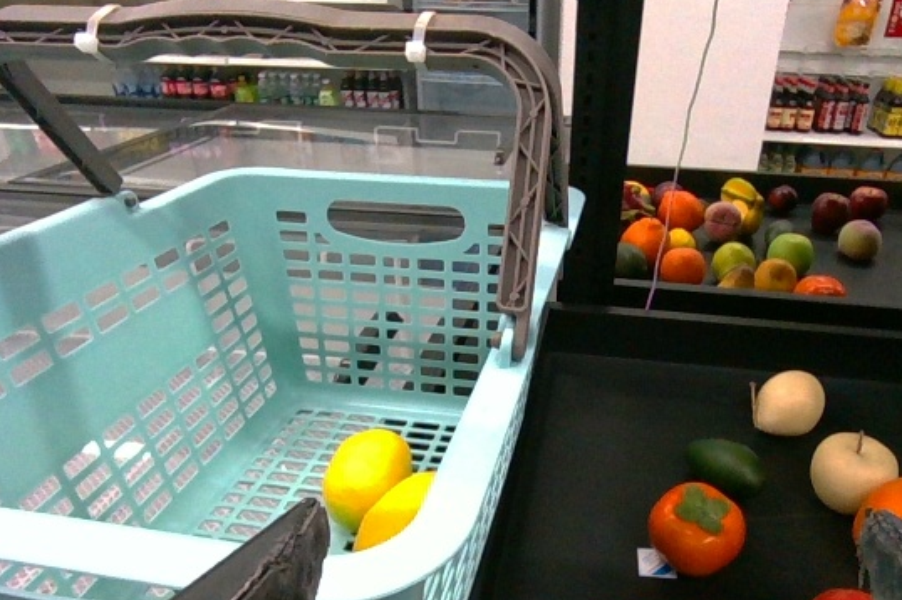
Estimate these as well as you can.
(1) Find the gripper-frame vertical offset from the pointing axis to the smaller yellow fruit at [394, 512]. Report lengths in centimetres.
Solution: down by 17.4
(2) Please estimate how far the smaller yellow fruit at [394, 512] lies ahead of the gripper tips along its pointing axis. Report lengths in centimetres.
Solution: 20.6
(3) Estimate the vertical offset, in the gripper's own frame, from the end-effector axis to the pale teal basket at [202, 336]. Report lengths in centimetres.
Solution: down by 13.1
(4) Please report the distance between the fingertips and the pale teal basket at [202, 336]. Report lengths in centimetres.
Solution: 43.6
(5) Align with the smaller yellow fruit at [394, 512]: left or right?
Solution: left
